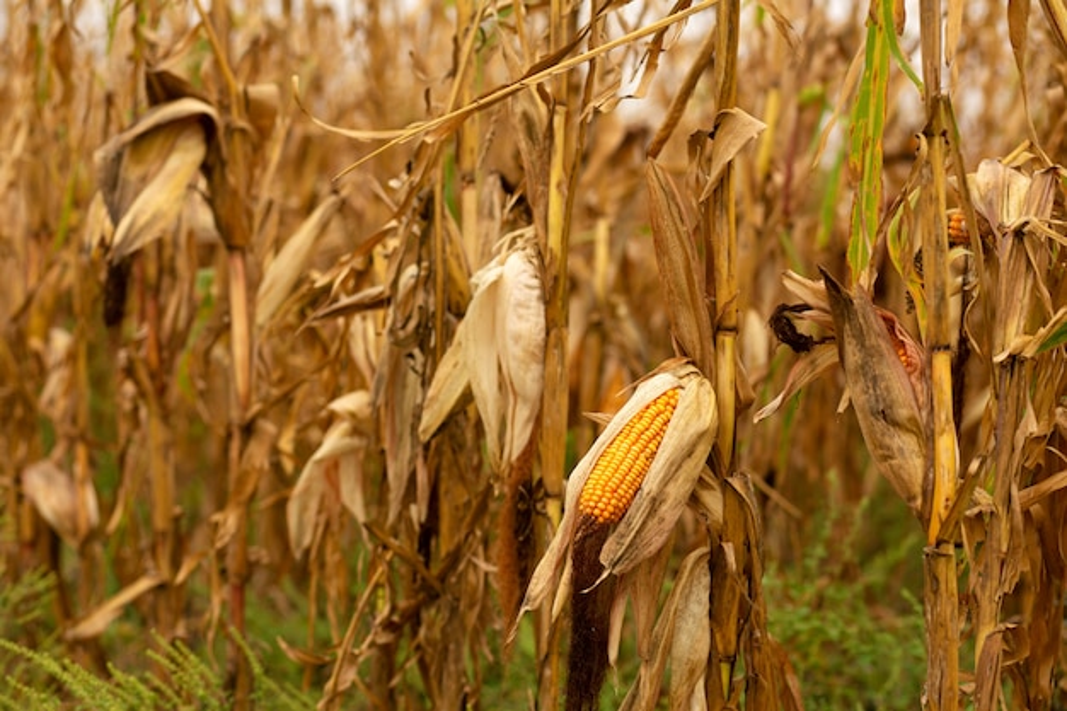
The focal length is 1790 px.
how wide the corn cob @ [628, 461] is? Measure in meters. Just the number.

0.04

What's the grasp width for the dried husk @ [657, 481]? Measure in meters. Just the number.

0.10

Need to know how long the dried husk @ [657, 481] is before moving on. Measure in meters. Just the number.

0.25

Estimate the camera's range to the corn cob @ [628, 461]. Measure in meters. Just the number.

1.52

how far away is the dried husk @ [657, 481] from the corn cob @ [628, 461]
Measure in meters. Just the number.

0.03

